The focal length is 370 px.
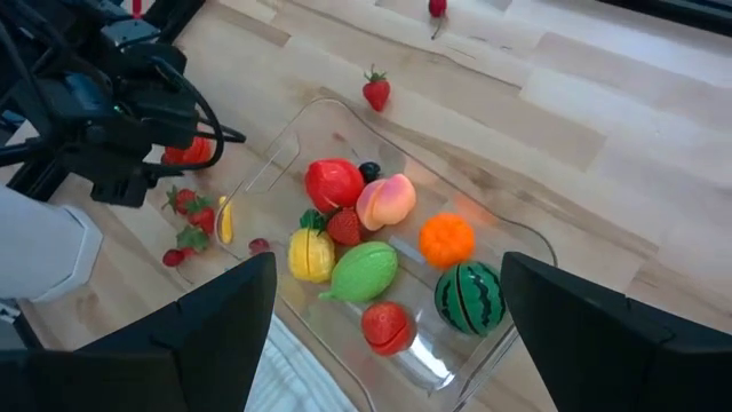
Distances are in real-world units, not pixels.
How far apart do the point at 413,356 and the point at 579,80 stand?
32.5 cm

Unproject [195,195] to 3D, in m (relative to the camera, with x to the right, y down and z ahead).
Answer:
(-0.212, -0.012, 0.466)

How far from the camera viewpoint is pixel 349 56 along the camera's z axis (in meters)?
0.48

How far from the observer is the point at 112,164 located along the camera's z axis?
296 mm

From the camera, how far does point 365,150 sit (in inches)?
17.06

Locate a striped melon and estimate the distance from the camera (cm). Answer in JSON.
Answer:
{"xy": [469, 293], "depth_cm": 29.5}

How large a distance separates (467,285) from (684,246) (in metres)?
0.19

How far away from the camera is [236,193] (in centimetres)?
47.1

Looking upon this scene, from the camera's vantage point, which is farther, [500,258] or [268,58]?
[268,58]

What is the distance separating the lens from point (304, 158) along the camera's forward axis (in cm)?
45.5

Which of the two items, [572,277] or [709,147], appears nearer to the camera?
[572,277]

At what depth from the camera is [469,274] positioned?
0.988 feet

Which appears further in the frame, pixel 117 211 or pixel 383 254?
pixel 117 211

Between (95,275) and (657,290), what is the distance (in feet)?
2.10

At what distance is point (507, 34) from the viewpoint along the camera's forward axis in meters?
0.42

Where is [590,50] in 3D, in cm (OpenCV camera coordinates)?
(23.8, -16.2, 38.8)

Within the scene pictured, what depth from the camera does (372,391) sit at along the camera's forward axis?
0.35m

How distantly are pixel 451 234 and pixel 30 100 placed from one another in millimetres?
334
